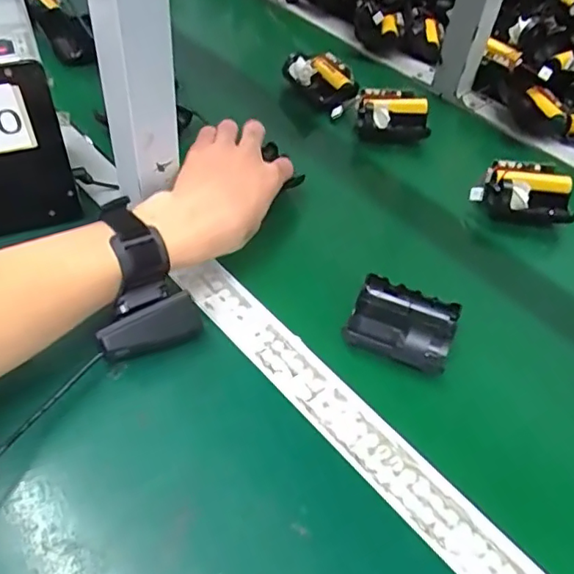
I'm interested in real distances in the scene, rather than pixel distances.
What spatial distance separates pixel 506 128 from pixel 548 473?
0.411 metres

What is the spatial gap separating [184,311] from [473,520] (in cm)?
23.2

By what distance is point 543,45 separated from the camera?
685mm

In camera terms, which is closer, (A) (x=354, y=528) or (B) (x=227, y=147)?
(A) (x=354, y=528)

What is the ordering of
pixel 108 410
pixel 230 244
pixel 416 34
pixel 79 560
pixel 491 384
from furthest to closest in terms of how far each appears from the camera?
pixel 416 34 → pixel 491 384 → pixel 230 244 → pixel 108 410 → pixel 79 560

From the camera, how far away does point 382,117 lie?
1.962 ft

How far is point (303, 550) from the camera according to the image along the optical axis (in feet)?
1.078

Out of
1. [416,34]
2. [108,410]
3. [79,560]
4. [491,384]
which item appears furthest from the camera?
[416,34]

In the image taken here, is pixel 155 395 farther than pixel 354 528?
Yes

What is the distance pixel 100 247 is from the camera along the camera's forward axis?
35.9cm

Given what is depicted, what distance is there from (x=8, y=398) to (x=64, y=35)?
1.673 feet

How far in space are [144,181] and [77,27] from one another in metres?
0.381

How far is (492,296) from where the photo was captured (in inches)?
21.12

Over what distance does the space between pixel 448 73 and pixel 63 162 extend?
47.1cm

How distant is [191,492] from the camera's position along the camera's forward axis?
34.8cm

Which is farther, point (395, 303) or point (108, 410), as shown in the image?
point (395, 303)

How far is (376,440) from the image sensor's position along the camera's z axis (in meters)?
0.379

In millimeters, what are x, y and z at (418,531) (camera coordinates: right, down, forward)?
(81, 150, 342)

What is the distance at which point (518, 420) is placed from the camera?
0.499 meters

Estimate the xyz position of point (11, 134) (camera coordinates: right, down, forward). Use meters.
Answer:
(-0.201, -0.111, 0.406)

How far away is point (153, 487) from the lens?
347 mm

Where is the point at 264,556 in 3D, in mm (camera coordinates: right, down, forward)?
(-13, 157, 325)

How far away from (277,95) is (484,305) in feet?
1.130
